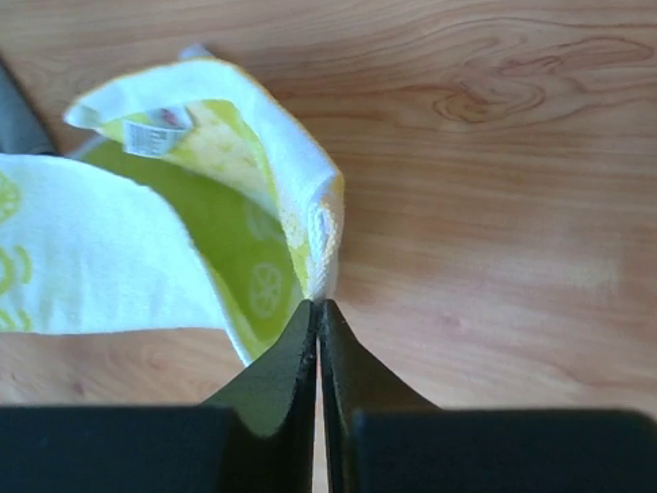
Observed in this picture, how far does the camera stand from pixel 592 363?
8.40 inches

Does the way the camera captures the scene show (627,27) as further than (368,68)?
No

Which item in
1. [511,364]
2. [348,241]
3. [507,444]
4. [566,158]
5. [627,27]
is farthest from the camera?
[348,241]

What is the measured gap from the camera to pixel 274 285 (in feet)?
0.874

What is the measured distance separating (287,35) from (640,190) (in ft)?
0.580

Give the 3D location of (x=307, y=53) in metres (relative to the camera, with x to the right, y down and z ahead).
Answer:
(-0.011, -0.096, 0.260)

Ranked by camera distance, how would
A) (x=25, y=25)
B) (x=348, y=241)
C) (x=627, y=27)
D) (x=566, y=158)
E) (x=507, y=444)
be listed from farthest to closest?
(x=25, y=25)
(x=348, y=241)
(x=566, y=158)
(x=627, y=27)
(x=507, y=444)

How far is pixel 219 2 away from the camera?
0.286 m

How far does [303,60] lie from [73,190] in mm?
142

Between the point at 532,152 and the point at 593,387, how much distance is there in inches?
3.90

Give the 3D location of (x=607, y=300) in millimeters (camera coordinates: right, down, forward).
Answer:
(109, 21, 205)

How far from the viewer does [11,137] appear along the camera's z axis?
0.403 meters

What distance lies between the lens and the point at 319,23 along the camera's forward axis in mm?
253

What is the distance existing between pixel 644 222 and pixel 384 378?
0.151 meters

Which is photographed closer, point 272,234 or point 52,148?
point 272,234

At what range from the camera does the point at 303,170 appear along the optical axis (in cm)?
14.9

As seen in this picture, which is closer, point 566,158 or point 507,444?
point 507,444

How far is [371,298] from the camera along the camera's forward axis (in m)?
0.269

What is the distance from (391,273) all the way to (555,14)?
131 millimetres

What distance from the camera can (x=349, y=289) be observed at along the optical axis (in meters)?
0.275

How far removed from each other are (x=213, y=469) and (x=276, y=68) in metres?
0.264

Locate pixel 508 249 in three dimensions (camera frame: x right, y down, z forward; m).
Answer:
(0.076, 0.001, 0.223)

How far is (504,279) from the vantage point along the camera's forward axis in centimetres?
22.7
